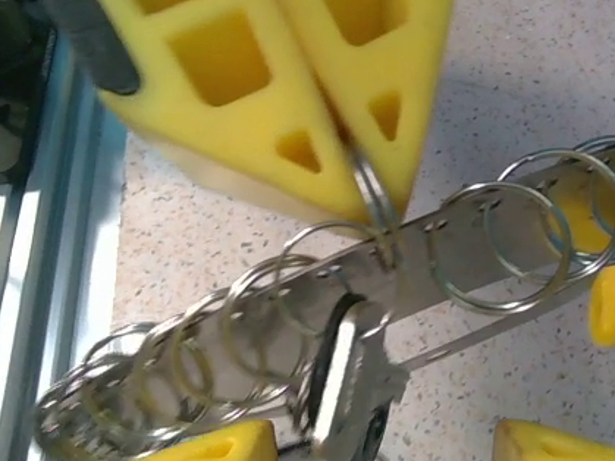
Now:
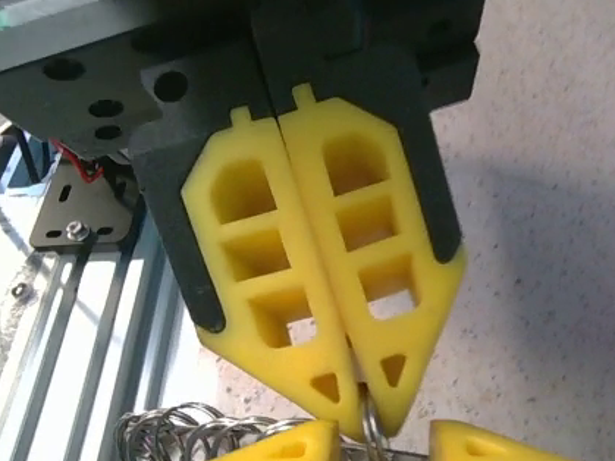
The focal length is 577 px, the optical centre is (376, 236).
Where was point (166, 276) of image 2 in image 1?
[71, 204]
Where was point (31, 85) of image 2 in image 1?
moved
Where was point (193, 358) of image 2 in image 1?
[109, 292]
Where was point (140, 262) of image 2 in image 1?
[36, 193]
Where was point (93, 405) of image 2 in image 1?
out of view
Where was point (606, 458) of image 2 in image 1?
[569, 358]
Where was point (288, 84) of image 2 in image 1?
moved
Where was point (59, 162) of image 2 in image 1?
out of view
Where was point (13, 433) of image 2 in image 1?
out of view
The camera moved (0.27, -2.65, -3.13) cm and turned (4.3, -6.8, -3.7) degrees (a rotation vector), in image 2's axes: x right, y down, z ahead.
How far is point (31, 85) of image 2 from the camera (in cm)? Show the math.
Match in image 1: it moved, so can't triangulate
Depth by eye: about 10.4 cm
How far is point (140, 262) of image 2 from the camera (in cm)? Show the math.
Match in image 1: (36, 193)
Lens distortion: small
With the camera's turn undone = (36, 193) rotated by (-4.3, 6.8, 3.7) degrees = (126, 219)
Parallax in y = 219 - 262 = -43 px
Pixels from centre = 219 - 236 = -17 px
Depth = (focal length * move down - pixels from centre * move ahead) / parallax = (577 * (-2.65) - (-17) * (-3.13)) / (-43) = (-1529.05 - 53.21) / (-43) = -1582.26 / (-43) = 36.8 cm
